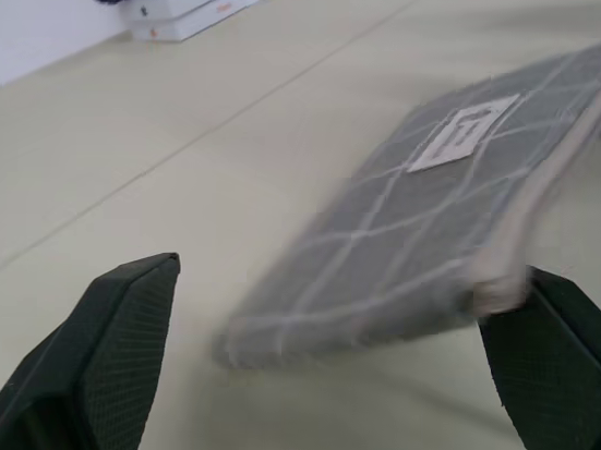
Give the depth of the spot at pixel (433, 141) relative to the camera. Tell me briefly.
Its depth is about 18.9 cm.

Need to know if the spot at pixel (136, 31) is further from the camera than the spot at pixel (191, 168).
yes

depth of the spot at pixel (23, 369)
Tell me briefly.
Somewhere near 5.9 cm.

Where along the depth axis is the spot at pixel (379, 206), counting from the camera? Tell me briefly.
I'd say 14.8 cm.

